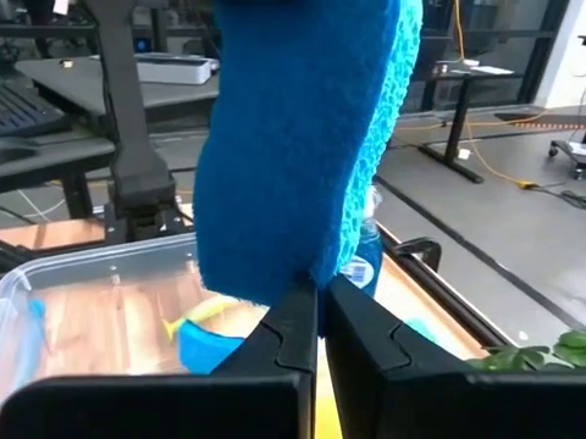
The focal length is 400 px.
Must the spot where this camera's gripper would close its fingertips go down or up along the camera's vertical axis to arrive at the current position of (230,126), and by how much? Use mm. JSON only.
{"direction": "up", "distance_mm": 44}

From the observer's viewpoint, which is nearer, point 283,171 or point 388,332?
point 388,332

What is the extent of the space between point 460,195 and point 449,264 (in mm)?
885

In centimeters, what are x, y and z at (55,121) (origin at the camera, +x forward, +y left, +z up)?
(88.0, 53.9, 22.3)

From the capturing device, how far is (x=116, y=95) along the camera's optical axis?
49.0 cm

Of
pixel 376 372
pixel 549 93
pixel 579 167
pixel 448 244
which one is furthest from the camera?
pixel 549 93

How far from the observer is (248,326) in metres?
0.50

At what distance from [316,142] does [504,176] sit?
134.60 inches

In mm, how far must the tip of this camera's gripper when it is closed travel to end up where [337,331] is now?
28

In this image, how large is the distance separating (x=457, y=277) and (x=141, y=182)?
5.925 ft

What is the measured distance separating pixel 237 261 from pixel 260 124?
1.57 inches

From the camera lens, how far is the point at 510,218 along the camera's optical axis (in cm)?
251.2

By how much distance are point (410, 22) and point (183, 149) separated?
134.55 inches

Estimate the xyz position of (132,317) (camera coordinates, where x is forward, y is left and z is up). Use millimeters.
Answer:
(505, 208, -127)

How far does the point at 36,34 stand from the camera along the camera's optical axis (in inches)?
117.05

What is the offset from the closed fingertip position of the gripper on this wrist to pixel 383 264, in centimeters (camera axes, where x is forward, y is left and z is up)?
(52.2, -13.6, -5.2)

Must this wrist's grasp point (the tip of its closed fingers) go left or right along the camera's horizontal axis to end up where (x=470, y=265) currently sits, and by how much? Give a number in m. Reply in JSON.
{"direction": "right", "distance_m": 0.918}

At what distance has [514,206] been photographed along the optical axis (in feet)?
8.73

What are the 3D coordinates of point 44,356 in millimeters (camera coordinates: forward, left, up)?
(441, 283, -156)

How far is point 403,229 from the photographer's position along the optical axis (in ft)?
7.71

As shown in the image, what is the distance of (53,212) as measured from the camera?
217.6 centimetres

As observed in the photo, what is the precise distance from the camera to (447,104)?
4459 mm

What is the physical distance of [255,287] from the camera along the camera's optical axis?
11.6 cm

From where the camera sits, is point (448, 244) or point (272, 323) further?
point (448, 244)

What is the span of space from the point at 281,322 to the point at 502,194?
3.13 m

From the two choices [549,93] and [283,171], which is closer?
[283,171]

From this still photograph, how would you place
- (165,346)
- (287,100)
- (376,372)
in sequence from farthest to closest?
(165,346), (287,100), (376,372)
